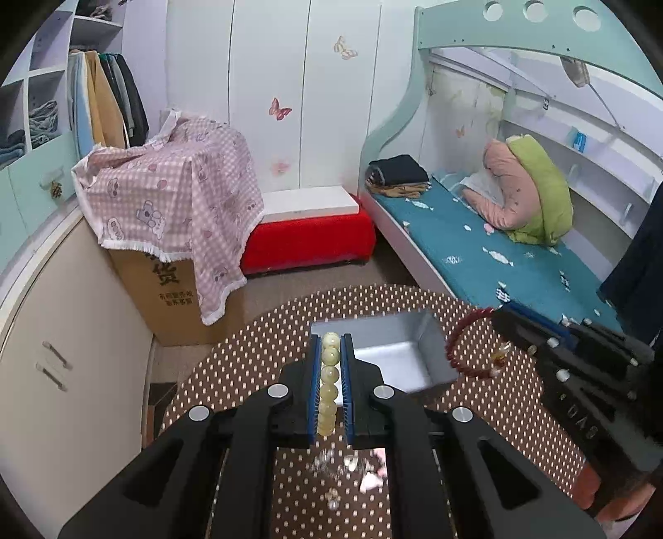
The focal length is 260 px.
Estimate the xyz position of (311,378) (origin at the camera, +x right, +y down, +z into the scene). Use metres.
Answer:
(-0.007, 0.034, 0.083)

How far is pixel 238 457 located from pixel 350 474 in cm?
22.6

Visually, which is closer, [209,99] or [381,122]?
[209,99]

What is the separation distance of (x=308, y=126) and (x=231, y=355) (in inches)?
53.28

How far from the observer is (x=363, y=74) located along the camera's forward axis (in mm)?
1110

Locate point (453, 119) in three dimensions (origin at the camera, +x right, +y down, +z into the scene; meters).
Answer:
(0.834, -1.095, 1.382)

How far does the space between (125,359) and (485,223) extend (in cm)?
187.5

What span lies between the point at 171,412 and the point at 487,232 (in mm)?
1448

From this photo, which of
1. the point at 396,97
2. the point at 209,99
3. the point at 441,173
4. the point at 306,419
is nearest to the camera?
the point at 306,419

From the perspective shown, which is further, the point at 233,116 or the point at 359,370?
the point at 233,116

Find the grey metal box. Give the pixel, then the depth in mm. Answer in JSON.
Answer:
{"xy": [404, 349], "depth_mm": 321}

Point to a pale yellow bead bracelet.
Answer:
(328, 384)

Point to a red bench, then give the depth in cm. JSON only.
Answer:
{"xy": [308, 240], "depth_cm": 133.6}

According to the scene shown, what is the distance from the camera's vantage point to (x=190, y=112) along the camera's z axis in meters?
0.970

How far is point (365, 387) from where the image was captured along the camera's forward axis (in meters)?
0.079

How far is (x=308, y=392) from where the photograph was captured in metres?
0.076

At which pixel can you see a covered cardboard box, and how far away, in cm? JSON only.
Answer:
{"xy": [174, 207], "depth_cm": 62.0}

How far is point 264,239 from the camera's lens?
125.2 cm

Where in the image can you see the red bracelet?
[465,348]

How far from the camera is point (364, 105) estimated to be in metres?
1.246

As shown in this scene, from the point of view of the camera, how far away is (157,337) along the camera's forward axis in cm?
99.9

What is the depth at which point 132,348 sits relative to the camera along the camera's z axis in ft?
2.616

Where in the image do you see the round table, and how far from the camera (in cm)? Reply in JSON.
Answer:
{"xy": [257, 356], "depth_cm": 30.7}
